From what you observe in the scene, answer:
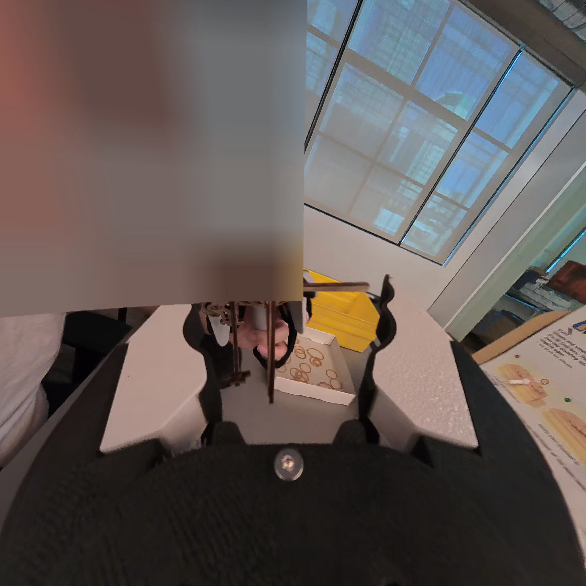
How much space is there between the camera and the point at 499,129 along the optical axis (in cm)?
261.2

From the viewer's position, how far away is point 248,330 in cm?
27.1

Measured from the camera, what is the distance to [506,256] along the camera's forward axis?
2895 mm

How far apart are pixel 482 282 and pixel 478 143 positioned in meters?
1.529

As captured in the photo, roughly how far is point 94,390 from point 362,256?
3238 millimetres

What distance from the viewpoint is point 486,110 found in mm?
2528

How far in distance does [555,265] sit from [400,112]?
2.996 m

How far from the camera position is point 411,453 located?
6.2 centimetres

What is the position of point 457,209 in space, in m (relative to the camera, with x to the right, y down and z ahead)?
(1.995, -1.015, 2.979)

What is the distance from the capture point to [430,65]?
234.2 centimetres

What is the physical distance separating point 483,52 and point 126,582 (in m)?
3.710

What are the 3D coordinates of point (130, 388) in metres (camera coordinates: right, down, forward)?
(-0.046, 0.027, 0.070)

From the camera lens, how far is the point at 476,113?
2538mm

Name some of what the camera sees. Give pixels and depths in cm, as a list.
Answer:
- open booklet [539, 396]: 36.4 cm
- model [269, 349]: 17.0 cm

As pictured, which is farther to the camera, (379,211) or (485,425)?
(379,211)

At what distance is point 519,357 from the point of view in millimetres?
413

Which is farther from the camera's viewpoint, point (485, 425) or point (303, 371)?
point (303, 371)
